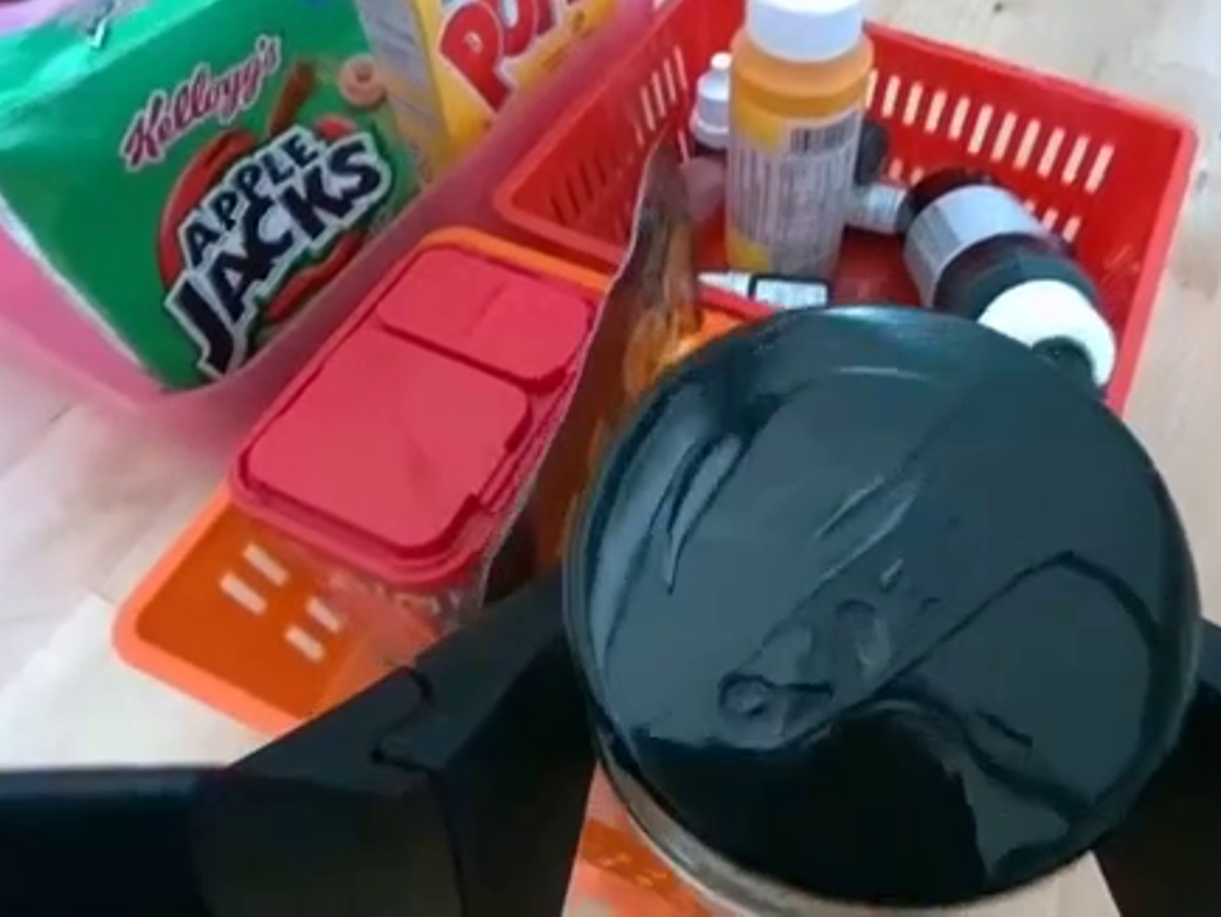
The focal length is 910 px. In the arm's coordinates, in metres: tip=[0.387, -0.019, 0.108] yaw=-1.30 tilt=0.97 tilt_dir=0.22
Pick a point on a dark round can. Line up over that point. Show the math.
Dark round can: at (881, 594)
Going straight down, the gripper lands at: (809, 578)
Offset right in the image ≈ 0.001 m
Offset up in the image ≈ -0.017 m
Image right, in the arm's axes = (cos(yaw), sin(yaw)) = (cos(-1.30), sin(-1.30)) = (0.267, -0.964)
Image up, in the arm's axes = (-sin(yaw), cos(yaw)) = (0.964, 0.267)
Move = offset right × image right + offset up × image up = 0.001 × (0.267, -0.964) + (-0.017) × (0.964, 0.267) = (-0.016, -0.006) m
Target = tip + move = (0.387, -0.019) + (-0.016, -0.006) = (0.371, -0.025) m
Distance to move = √((-0.016)² + (-0.006)²) = 0.017 m
Lined up before the move (within 0.02 m)? 0.017 < 0.02, so yes
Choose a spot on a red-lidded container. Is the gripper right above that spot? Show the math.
Red-lidded container: at (423, 426)
Going straight down, the gripper lands at: (809, 578)
Offset right in the image ≈ -0.059 m
Offset up in the image ≈ 0.038 m
Image right, in the arm's axes = (cos(yaw), sin(yaw)) = (cos(-1.30), sin(-1.30)) = (0.267, -0.964)
Image up, in the arm's axes = (-sin(yaw), cos(yaw)) = (0.964, 0.267)
Move = offset right × image right + offset up × image up = -0.059 × (0.267, -0.964) + 0.038 × (0.964, 0.267) = (0.021, 0.067) m
Target = tip + move = (0.387, -0.019) + (0.021, 0.067) = (0.408, 0.048) m
Distance to move = √(0.021² + 0.067²) = 0.070 m
Lined up (within 0.02 m)? 0.070 ≥ 0.02, so no
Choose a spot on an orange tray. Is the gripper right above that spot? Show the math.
Orange tray: at (240, 620)
Going straight down, the gripper lands at: (809, 578)
Offset right in the image ≈ -0.098 m
Offset up in the image ≈ 0.021 m, after correcting for the viewing angle (in raw pixels, the point is below the landing spot)
Image right, in the arm's axes = (cos(yaw), sin(yaw)) = (cos(-1.30), sin(-1.30)) = (0.267, -0.964)
Image up, in the arm's axes = (-sin(yaw), cos(yaw)) = (0.964, 0.267)
Move = offset right × image right + offset up × image up = -0.098 × (0.267, -0.964) + 0.021 × (0.964, 0.267) = (-0.006, 0.100) m
Target = tip + move = (0.387, -0.019) + (-0.006, 0.100) = (0.381, 0.081) m
Distance to move = √((-0.006)² + 0.100²) = 0.100 m
Lined up (within 0.02 m)? 0.100 ≥ 0.02, so no
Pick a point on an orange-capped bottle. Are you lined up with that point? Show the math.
Orange-capped bottle: at (794, 88)
Going straight down, the gripper lands at: (809, 578)
Offset right in the image ≈ 0.008 m
Offset up in the image ≈ 0.137 m
Image right, in the arm's axes = (cos(yaw), sin(yaw)) = (cos(-1.30), sin(-1.30)) = (0.267, -0.964)
Image up, in the arm's axes = (-sin(yaw), cos(yaw)) = (0.964, 0.267)
Move = offset right × image right + offset up × image up = 0.008 × (0.267, -0.964) + 0.137 × (0.964, 0.267) = (0.134, 0.029) m
Target = tip + move = (0.387, -0.019) + (0.134, 0.029) = (0.521, 0.010) m
Distance to move = √(0.134² + 0.029²) = 0.137 m
Lined up (within 0.02 m)? 0.137 ≥ 0.02, so no
